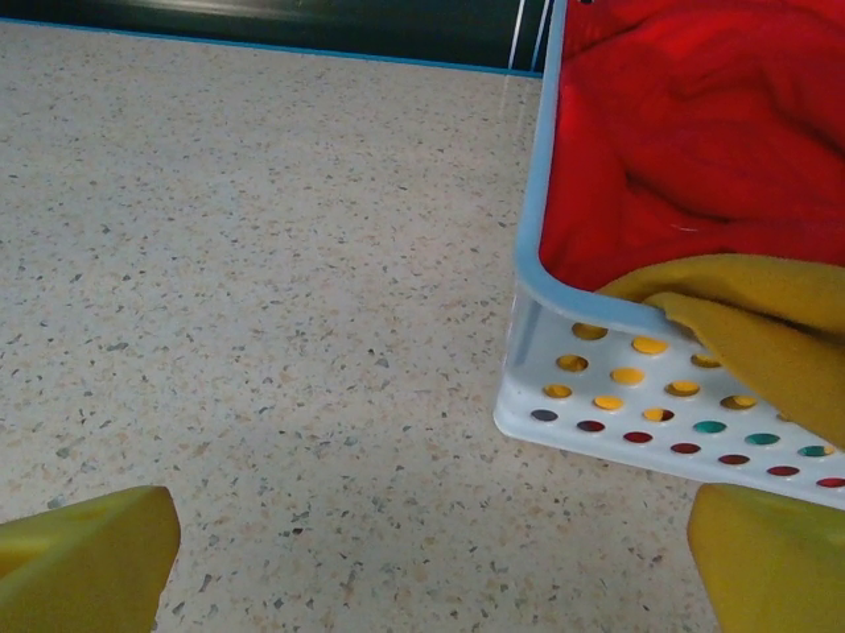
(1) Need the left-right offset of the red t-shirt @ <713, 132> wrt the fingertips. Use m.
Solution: right 0.10
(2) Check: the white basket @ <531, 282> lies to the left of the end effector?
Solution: No.
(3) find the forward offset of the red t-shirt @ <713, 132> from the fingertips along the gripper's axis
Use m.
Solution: 0.13
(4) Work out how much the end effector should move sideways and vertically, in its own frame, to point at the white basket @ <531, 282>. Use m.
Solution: right 0.02 and up 0.03
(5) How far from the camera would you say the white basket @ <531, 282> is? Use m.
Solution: 0.12
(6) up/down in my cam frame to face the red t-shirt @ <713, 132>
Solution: up
